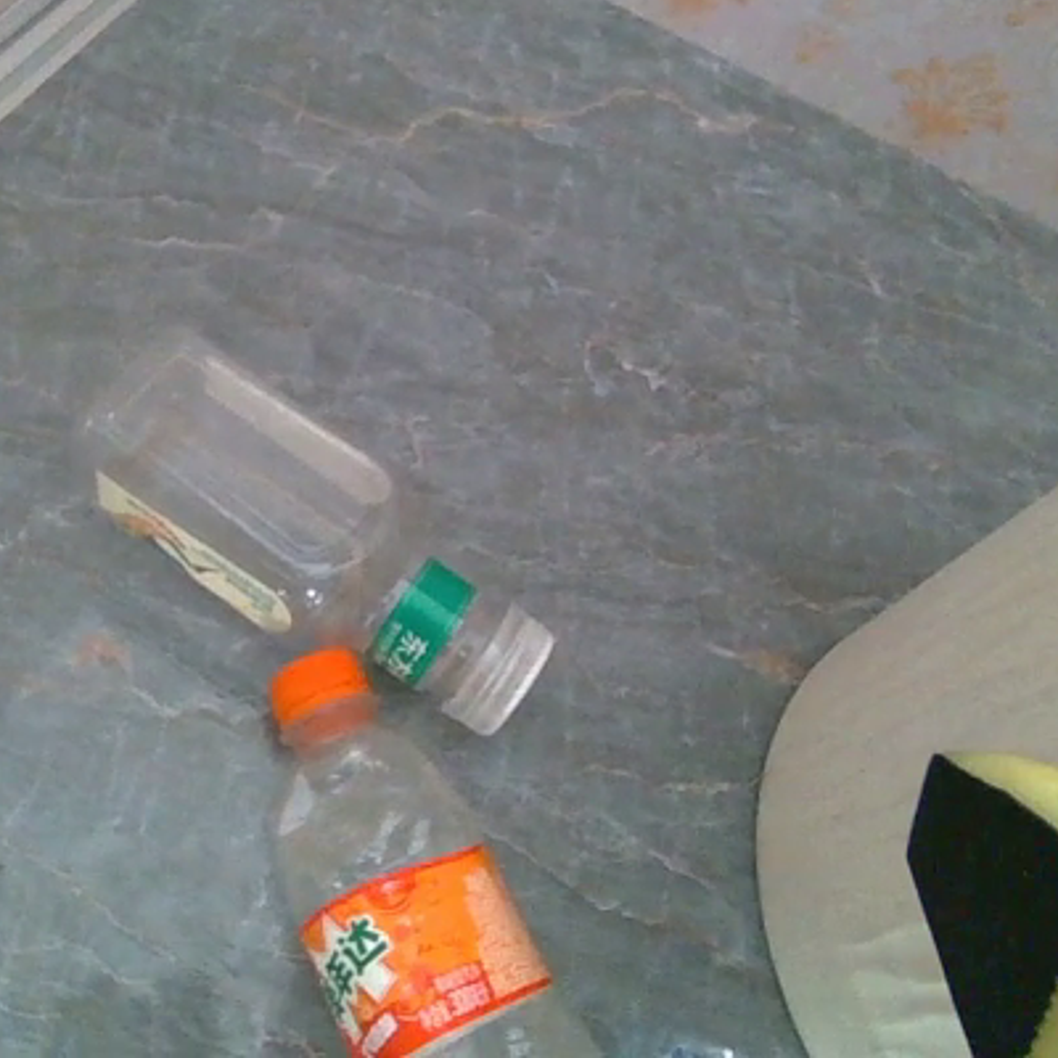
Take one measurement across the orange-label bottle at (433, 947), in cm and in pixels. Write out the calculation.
Physical span ≈ 5.6 cm
Edge pixels: (327, 996), (517, 910)
Span in the image = √((517 − 327)² + (996 − 910)²) = 209 px
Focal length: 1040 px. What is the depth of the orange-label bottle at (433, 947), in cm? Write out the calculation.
Depth = focal length × physical span ÷ span in the image = 1040 × 5.6 ÷ 209 = 27.9 cm
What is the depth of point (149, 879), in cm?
31.2
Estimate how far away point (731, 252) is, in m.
0.48
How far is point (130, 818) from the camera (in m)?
0.32
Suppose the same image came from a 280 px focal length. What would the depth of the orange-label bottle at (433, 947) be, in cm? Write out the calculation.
Depth = focal length × physical span ÷ span in the image = 280 × 5.6 ÷ 209 = 7.5 cm
